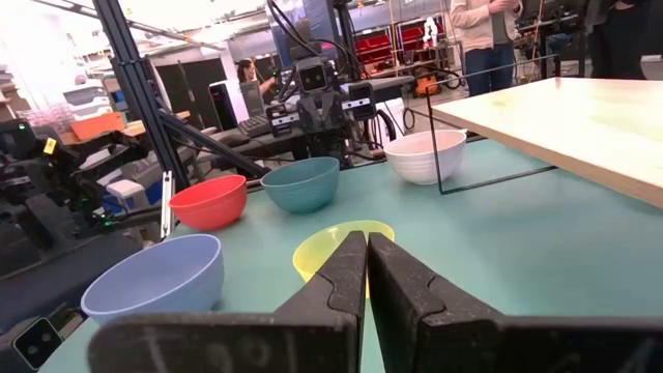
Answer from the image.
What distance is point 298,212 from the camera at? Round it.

25 in

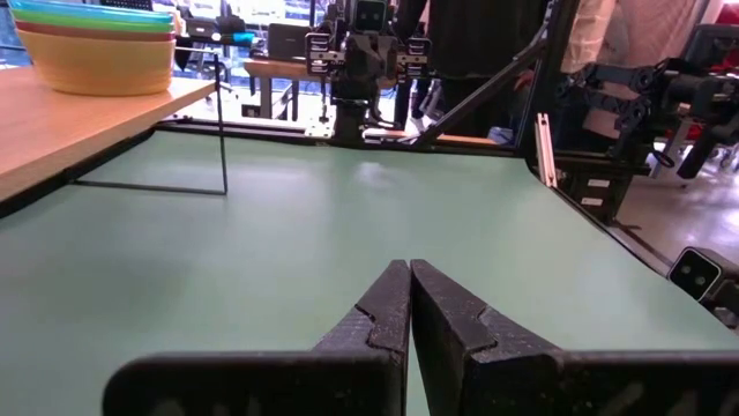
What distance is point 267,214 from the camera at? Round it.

18 in

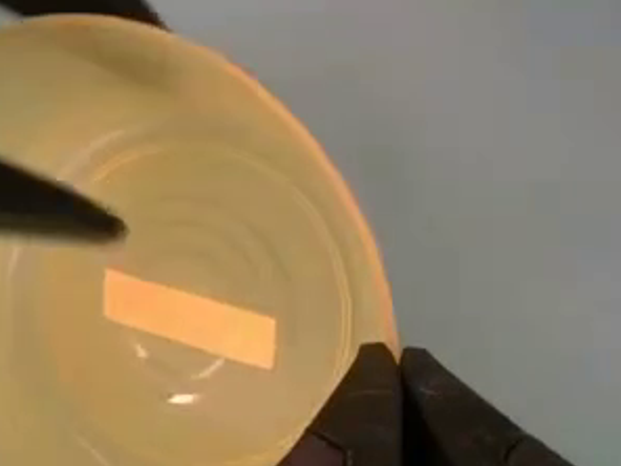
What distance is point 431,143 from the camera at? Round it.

10 in

